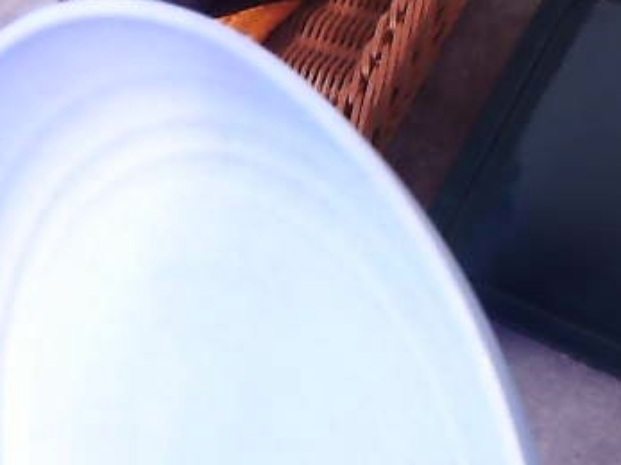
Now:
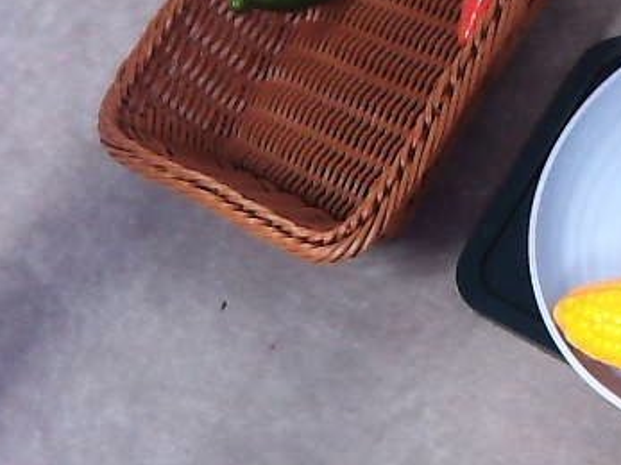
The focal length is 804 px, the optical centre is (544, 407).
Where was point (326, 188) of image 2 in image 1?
hidden
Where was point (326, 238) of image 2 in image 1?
hidden
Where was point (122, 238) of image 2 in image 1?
hidden
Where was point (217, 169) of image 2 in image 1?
hidden
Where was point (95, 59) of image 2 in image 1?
hidden
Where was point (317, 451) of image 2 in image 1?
hidden
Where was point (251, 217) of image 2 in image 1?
hidden
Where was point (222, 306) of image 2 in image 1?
hidden
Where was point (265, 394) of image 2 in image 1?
hidden
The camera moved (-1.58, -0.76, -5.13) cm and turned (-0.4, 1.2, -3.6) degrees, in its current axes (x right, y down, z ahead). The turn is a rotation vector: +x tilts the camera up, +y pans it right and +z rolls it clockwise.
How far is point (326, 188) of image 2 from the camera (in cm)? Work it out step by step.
Match in image 1: hidden, so can't triangulate
Depth by eye ~ 43.7 cm
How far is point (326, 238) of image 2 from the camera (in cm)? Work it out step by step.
Match in image 1: hidden, so can't triangulate
Depth by eye ~ 36.5 cm
